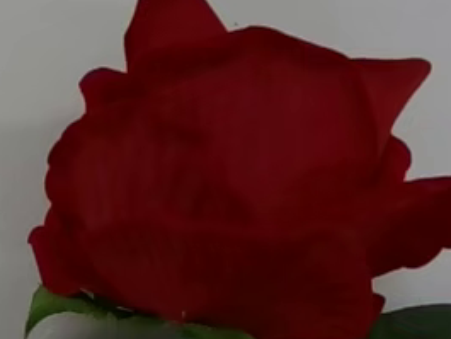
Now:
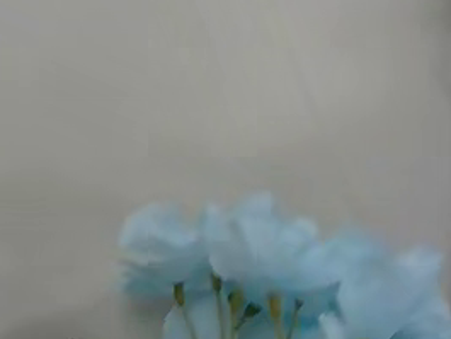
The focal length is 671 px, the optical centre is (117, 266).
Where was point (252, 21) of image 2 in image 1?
out of view
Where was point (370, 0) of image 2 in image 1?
out of view
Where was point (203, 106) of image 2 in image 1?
out of view
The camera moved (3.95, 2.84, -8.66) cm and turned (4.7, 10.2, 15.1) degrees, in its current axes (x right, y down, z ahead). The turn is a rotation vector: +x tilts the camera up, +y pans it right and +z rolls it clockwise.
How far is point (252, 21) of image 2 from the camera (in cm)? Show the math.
In image 1: out of view, so can't triangulate
Depth ≈ 31.9 cm
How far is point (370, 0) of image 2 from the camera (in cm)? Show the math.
In image 1: out of view, so can't triangulate
Depth ≈ 34.2 cm
